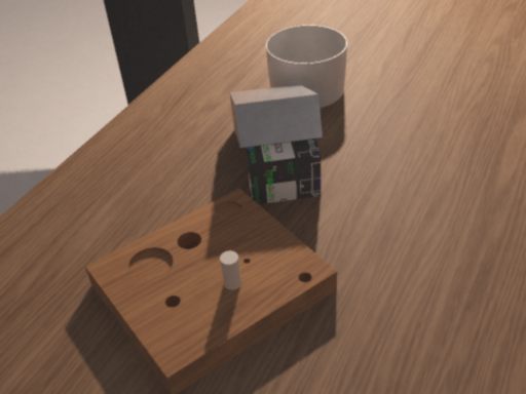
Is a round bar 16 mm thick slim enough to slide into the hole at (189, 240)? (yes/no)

yes

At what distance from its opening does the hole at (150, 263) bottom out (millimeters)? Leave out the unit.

5

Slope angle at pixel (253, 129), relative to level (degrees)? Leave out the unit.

64

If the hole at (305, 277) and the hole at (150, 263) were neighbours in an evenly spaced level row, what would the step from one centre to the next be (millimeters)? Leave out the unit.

151

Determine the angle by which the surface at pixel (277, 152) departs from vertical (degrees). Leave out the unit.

90

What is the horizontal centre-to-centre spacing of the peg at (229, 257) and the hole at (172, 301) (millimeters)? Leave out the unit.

57

